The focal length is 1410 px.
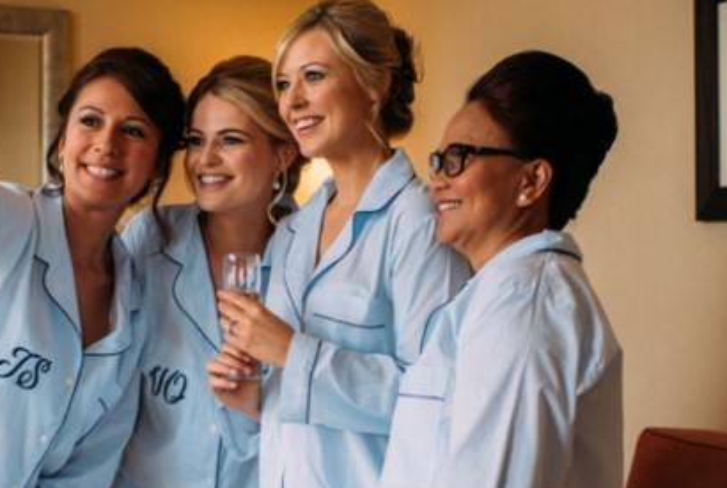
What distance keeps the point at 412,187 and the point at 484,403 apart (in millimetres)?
641

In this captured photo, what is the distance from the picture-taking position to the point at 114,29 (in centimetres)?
481

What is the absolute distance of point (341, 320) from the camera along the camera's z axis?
218 cm

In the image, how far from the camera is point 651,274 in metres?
3.51

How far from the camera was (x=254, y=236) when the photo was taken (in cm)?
248

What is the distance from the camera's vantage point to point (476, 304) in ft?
5.60

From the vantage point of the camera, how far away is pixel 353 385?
2.03 m

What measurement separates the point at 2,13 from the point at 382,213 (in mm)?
2781

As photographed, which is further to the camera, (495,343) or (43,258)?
(43,258)

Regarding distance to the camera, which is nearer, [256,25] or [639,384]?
[639,384]

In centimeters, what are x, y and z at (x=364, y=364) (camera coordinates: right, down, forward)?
(0, 18, 205)

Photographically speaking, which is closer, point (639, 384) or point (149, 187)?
point (149, 187)

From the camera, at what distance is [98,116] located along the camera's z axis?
7.47 feet

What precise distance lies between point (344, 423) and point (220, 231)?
1.82 ft

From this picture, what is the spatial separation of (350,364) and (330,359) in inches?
1.2

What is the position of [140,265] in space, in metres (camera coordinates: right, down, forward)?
(-0.39, 0.04, 2.44)

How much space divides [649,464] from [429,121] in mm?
1762

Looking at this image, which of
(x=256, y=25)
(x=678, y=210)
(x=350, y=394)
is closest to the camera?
(x=350, y=394)

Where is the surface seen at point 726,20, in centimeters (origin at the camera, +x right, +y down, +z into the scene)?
(81, -50, 327)

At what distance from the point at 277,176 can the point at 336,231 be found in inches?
8.9

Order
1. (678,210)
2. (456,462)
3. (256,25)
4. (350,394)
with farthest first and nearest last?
(256,25) > (678,210) > (350,394) > (456,462)

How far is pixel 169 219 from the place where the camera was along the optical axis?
2.51m

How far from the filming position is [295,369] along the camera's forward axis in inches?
80.1
